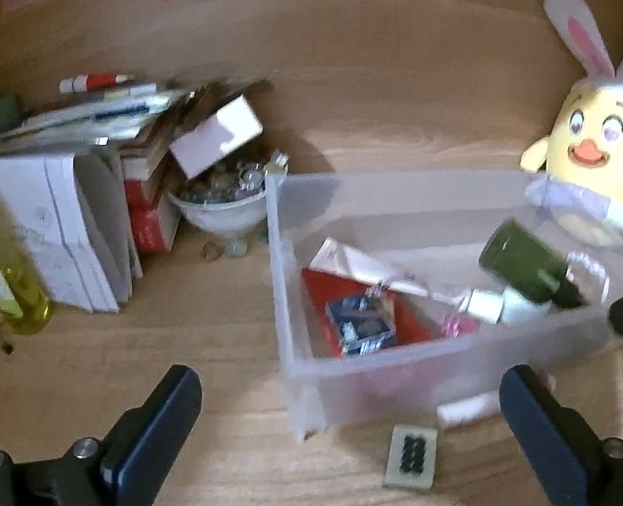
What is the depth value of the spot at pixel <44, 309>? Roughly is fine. Roughly 26 cm from the viewpoint.
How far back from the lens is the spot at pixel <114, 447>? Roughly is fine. It's about 7 cm away.
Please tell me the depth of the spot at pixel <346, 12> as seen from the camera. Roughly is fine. Its depth is about 29 cm.
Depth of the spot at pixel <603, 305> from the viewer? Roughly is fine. Roughly 17 cm.
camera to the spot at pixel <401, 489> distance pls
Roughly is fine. The depth is 17 cm.
